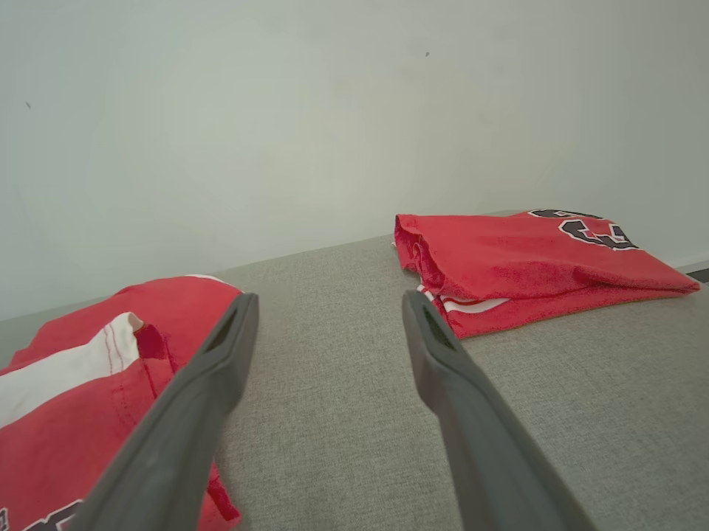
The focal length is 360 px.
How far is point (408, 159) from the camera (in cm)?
57.9
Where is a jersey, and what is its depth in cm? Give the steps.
Position in the image: (527, 251)
Endpoints: (420, 277), (671, 268)
Apparent size = √((671 − 420)² + (277 − 268)²) = 251 px
Physical size ≈ 20.5 cm
Depth = focal length × physical size ÷ apparent size = 360 × 20.5 ÷ 251 = 29.4 cm
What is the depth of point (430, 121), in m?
0.558
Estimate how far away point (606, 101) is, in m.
0.571
